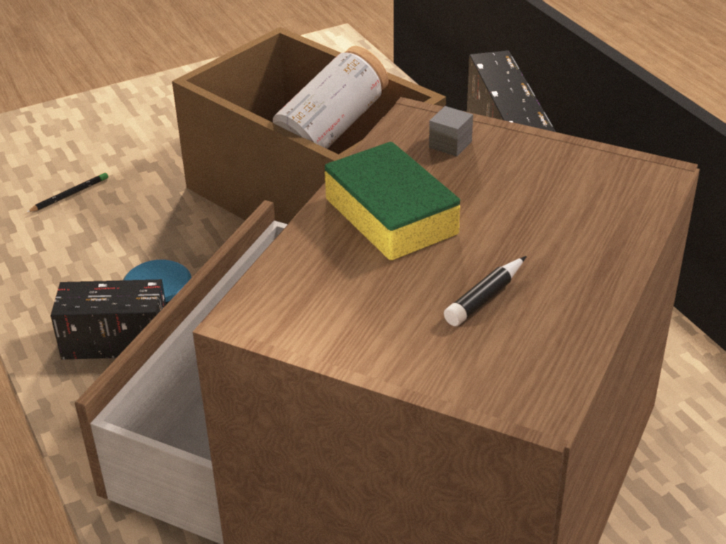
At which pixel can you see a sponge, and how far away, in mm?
(392, 200), 1011 mm

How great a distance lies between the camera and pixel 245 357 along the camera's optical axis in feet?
3.046

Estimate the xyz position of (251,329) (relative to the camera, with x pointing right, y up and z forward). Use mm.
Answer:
(-89, -46, 942)

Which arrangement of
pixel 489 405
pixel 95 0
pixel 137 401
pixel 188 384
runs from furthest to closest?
pixel 95 0 → pixel 188 384 → pixel 137 401 → pixel 489 405

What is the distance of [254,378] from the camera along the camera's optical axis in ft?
3.080

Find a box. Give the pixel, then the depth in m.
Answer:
(103, 315), 1.337 m

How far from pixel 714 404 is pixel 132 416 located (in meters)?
0.631

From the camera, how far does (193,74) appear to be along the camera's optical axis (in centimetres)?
155.7

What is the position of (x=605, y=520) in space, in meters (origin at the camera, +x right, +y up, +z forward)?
(0.240, -0.246, 1.165)

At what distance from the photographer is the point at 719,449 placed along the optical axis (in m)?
1.250

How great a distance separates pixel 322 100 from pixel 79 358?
42.4cm

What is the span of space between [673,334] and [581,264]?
44.2 cm

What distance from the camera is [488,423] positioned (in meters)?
0.855

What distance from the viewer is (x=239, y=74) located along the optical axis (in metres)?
1.619

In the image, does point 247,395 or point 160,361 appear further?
point 160,361

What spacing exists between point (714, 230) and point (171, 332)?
695 millimetres

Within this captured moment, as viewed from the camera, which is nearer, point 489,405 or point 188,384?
point 489,405

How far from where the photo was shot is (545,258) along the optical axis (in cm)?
100.5

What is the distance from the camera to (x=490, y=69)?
1.494m
